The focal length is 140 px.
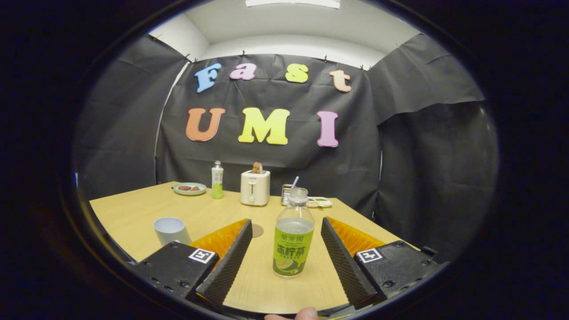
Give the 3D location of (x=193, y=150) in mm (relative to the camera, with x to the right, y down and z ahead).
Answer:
(-699, -101, 877)

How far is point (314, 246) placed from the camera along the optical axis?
31.4cm

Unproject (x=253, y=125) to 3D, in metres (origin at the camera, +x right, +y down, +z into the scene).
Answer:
(-0.244, -0.303, 0.949)

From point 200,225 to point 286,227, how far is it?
33.8cm

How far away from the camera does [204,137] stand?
0.901 meters

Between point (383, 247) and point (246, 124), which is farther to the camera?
point (246, 124)

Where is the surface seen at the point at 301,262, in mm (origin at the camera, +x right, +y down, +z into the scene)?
(21, 179, 170)

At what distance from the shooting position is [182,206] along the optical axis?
0.441m

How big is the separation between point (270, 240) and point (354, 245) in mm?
320

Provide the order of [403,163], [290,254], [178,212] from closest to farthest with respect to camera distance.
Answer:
[290,254] → [178,212] → [403,163]

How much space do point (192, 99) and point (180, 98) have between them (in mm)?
155

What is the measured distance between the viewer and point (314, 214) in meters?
0.547

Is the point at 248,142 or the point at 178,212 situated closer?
the point at 178,212

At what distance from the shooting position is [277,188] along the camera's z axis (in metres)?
0.944

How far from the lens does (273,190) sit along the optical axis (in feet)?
3.087

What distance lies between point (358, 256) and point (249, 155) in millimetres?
934

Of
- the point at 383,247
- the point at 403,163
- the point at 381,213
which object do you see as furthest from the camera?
the point at 381,213

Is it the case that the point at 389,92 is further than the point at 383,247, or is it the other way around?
the point at 389,92

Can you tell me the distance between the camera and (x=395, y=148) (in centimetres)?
72.0

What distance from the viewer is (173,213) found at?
0.357 metres

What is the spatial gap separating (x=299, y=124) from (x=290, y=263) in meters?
0.938

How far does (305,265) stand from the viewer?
0.228m

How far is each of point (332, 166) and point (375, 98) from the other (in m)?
0.735
